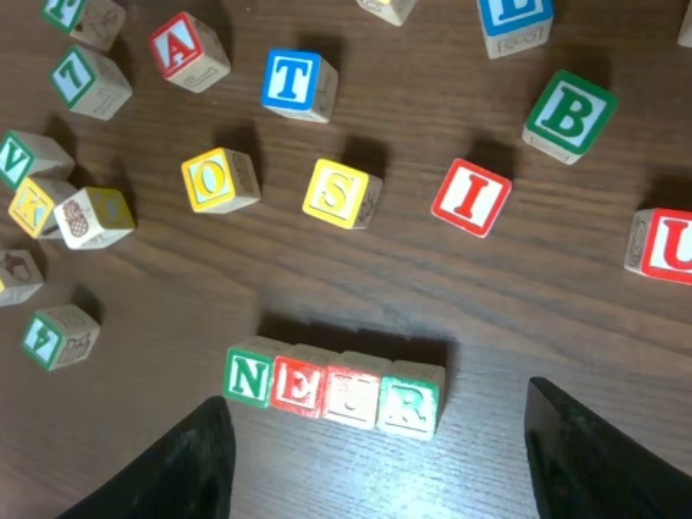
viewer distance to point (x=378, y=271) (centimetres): 27
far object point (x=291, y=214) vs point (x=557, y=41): point (x=291, y=214)
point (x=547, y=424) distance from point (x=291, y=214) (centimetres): 22
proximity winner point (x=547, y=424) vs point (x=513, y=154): point (x=547, y=424)
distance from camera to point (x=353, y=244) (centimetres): 27
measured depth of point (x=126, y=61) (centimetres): 32
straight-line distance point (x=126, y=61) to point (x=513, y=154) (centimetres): 26
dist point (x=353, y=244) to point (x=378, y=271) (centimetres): 2
